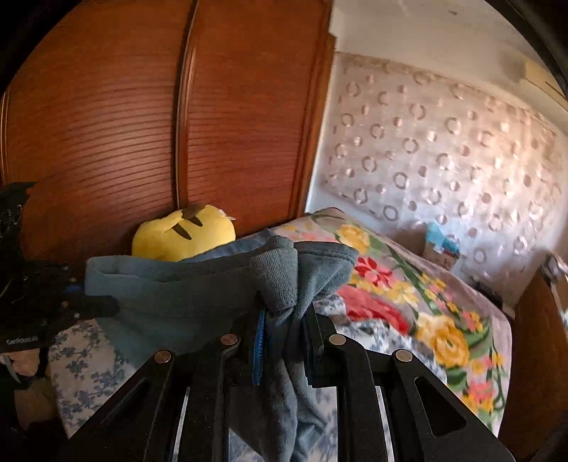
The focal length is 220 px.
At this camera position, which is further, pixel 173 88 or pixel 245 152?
pixel 245 152

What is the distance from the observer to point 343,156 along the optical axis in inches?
73.74

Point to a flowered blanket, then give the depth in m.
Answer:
(408,291), 0.849 m

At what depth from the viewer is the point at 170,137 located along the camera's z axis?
64.3 cm

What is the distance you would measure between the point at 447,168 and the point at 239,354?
6.094ft

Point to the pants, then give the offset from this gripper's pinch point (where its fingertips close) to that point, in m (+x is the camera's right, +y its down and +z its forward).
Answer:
[199, 291], offset (-0.066, 0.002, 0.030)

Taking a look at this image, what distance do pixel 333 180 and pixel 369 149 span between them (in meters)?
0.49

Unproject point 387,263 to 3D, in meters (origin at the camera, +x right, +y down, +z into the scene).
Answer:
(0.519, 0.105, 1.001)

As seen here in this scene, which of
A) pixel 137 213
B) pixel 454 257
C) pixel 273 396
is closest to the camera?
pixel 273 396

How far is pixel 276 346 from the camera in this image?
95mm

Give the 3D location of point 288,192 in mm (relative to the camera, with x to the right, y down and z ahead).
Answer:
(31, -286, 1245)

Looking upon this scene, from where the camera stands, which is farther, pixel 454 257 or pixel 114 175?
pixel 454 257

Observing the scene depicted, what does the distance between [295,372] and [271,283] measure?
0.05 metres

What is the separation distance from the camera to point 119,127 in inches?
19.11

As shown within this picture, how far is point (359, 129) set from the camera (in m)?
1.66

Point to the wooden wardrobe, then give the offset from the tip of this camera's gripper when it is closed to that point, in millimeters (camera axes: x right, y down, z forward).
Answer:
(141, 135), offset (-476, -396, 432)

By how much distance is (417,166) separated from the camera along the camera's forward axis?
4.709 ft

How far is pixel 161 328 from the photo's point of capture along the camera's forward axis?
0.541ft

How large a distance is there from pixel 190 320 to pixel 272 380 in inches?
3.88

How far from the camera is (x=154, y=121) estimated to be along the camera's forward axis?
568 mm
